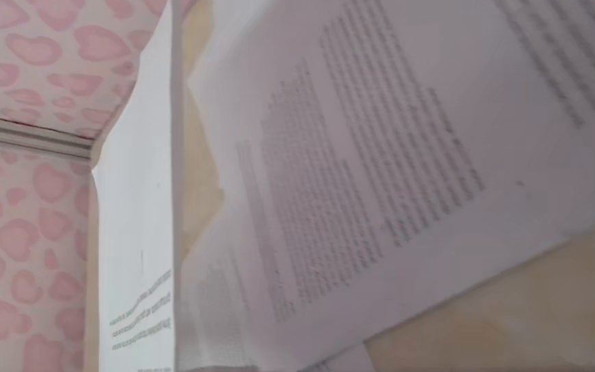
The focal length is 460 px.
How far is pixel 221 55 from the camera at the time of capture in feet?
1.389

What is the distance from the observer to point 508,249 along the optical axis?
0.689 feet

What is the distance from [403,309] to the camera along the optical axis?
239 millimetres

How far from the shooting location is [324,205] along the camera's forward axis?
294mm

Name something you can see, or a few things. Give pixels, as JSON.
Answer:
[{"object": "sheet", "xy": [136, 289]}]

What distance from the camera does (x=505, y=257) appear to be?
211mm

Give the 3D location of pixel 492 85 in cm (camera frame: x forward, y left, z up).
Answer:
(22.9, -7.5, 3.6)

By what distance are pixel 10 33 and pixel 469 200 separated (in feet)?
1.875

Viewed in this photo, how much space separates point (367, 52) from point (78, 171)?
2.308 ft

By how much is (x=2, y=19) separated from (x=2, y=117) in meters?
0.260

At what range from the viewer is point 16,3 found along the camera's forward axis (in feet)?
1.664

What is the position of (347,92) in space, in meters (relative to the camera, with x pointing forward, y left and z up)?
(0.293, -0.024, 0.047)

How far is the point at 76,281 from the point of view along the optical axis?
773 millimetres

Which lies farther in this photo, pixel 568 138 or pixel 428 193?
pixel 428 193

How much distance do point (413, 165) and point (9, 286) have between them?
2.376ft

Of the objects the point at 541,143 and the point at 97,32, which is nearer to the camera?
the point at 541,143

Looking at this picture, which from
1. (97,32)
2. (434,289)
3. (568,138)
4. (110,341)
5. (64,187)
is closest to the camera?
(110,341)

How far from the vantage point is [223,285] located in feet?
1.214
